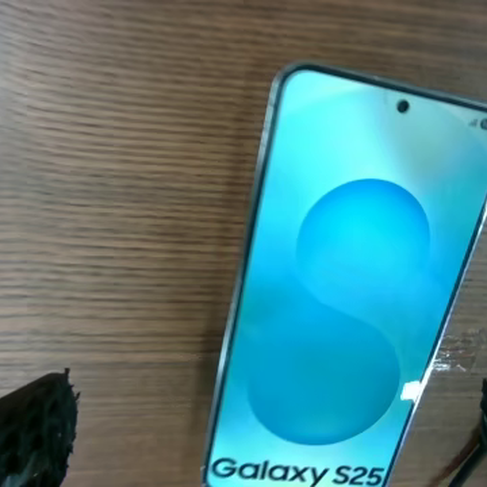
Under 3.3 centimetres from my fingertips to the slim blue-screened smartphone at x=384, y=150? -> No.
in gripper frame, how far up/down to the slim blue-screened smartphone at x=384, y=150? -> Up: 4.2 centimetres.
